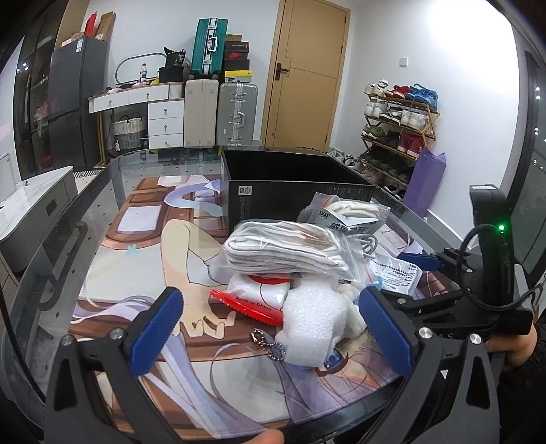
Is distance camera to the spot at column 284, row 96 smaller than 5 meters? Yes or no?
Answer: Yes
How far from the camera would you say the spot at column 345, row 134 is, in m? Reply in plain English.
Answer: The spot at column 345, row 134 has a depth from the camera of 2.324 meters.
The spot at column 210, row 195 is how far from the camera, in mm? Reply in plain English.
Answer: The range from the camera to the spot at column 210, row 195 is 316 millimeters.
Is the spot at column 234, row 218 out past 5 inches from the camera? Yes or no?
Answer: Yes
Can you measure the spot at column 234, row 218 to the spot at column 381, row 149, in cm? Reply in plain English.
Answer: The estimated distance from the spot at column 381, row 149 to the spot at column 234, row 218 is 196.4 centimeters.
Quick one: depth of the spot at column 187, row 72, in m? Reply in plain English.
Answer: Seen from the camera, the spot at column 187, row 72 lies at a depth of 1.418 meters.
